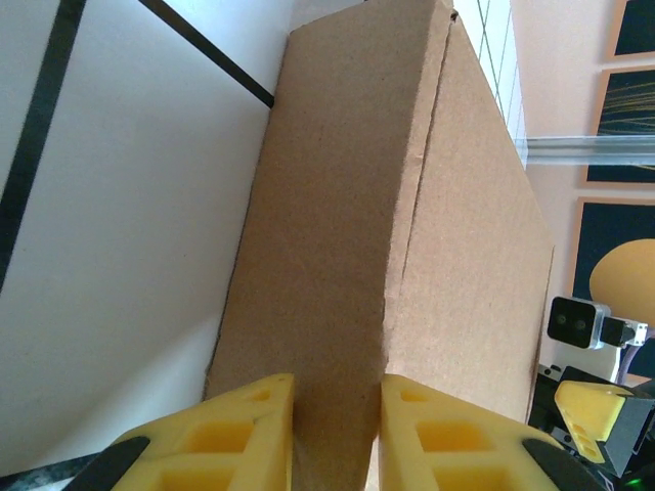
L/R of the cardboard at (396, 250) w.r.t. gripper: right
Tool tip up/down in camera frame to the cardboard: up
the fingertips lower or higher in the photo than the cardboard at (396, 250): lower
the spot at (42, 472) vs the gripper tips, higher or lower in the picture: lower
